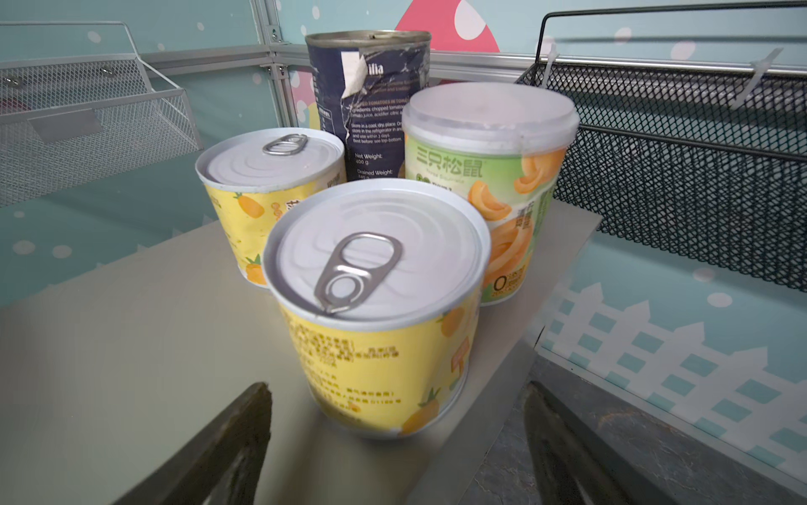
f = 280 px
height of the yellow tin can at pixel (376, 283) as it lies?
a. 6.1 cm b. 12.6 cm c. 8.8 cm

a

